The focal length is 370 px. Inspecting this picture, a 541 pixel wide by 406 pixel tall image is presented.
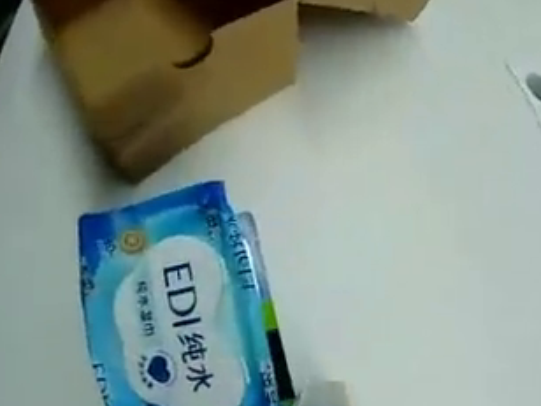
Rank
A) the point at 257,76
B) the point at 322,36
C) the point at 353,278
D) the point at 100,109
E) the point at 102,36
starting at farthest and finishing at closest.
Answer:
1. the point at 102,36
2. the point at 322,36
3. the point at 257,76
4. the point at 353,278
5. the point at 100,109

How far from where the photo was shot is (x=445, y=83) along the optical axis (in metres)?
0.294

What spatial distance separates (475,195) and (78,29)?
17.95 inches

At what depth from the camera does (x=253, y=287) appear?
205 mm

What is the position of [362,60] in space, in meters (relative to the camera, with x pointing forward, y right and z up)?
(0.308, 0.077, 0.130)

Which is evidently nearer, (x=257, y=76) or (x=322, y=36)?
(x=257, y=76)

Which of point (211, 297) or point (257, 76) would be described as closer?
point (211, 297)

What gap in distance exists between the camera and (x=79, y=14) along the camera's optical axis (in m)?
0.375

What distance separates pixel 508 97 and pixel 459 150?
9.4 centimetres

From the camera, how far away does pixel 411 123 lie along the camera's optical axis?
0.279m

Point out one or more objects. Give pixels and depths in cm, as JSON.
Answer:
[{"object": "white table", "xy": [455, 268], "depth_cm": 23.2}, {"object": "brown cardboard box", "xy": [174, 30], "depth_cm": 34.0}]

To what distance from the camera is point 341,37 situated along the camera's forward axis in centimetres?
32.1

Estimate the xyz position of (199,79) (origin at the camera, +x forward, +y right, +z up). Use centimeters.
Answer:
(23.4, -4.8, 8.2)

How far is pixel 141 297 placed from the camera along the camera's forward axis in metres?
0.209

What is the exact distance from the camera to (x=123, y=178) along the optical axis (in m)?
0.282

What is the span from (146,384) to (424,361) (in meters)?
0.178

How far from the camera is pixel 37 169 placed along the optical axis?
0.982 ft

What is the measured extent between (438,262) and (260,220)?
5.00 inches
